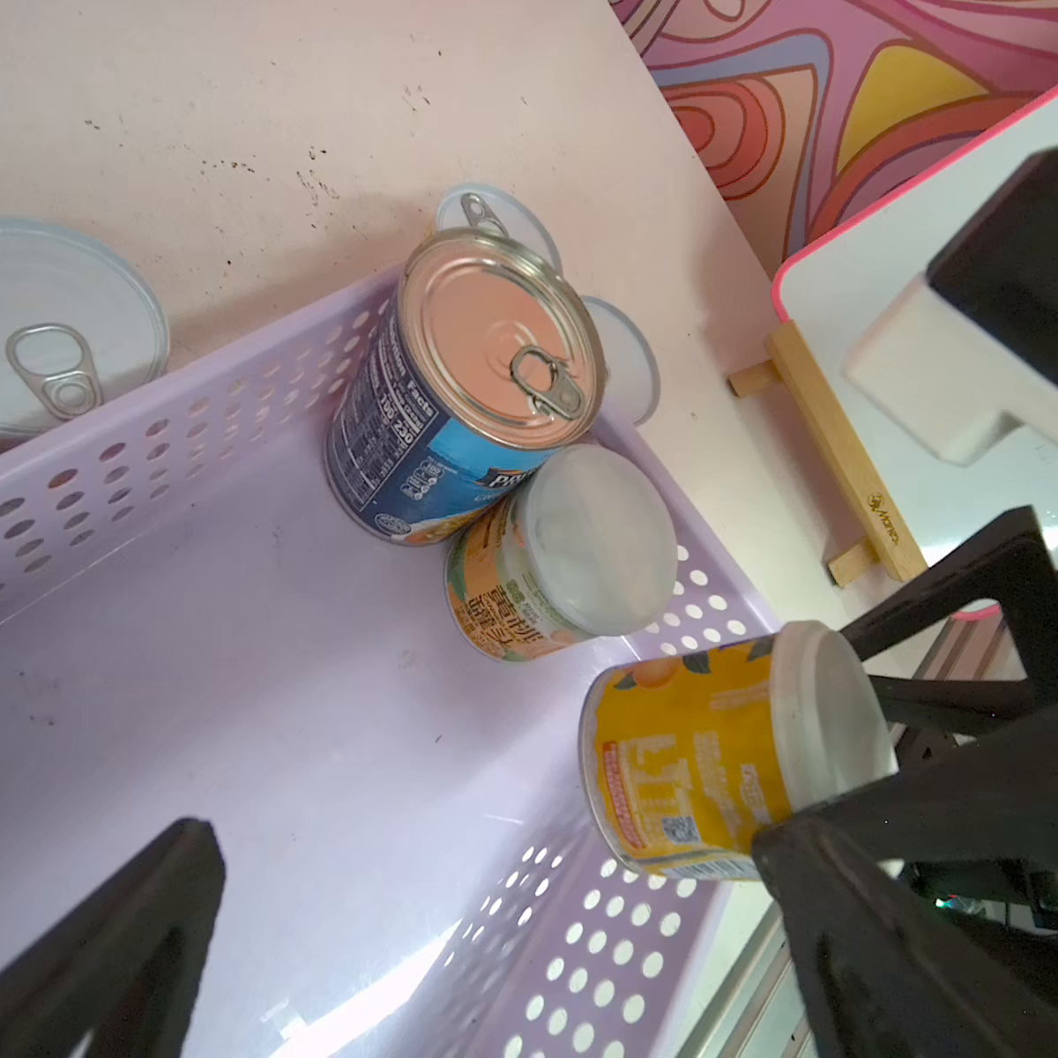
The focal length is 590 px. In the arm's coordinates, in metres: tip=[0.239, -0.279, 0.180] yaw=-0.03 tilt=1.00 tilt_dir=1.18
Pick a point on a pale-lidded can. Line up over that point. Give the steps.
Pale-lidded can: pixel (565, 558)
Spot straight below the gripper: (289, 832)
Gap right in the picture: about 0.074 m
Gap up in the picture: about 0.089 m
Picture right, in the arm's axes = (cos(yaw), sin(yaw)) = (cos(-0.03), sin(-0.03)) = (1.000, -0.030)
Picture up, in the arm's axes = (-sin(yaw), cos(yaw)) = (0.030, 1.000)
Move = gap right * picture right + gap up * picture up = 0.074 * (1.000, -0.030) + 0.089 * (0.030, 1.000) = (0.077, 0.087) m
New position = tip + move = (0.239, -0.279) + (0.077, 0.087) = (0.316, -0.192) m
Length of the move = sqrt(0.077^2 + 0.087^2) = 0.116 m
Already lined up (within 0.02 m)? 0.116 >= 0.02, so no
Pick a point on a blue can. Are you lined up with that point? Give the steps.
Blue can: pixel (465, 394)
Spot straight below the gripper: (289, 832)
Gap right in the picture: about 0.018 m
Gap up in the picture: about 0.126 m
Picture right, in the arm's axes = (cos(yaw), sin(yaw)) = (cos(-0.03), sin(-0.03)) = (1.000, -0.030)
Picture up, in the arm's axes = (-sin(yaw), cos(yaw)) = (0.030, 1.000)
Move = gap right * picture right + gap up * picture up = 0.018 * (1.000, -0.030) + 0.126 * (0.030, 1.000) = (0.022, 0.125) m
New position = tip + move = (0.239, -0.279) + (0.022, 0.125) = (0.261, -0.154) m
Length of the move = sqrt(0.022^2 + 0.125^2) = 0.127 m
Lined up (within 0.02 m)? 0.127 >= 0.02, so no
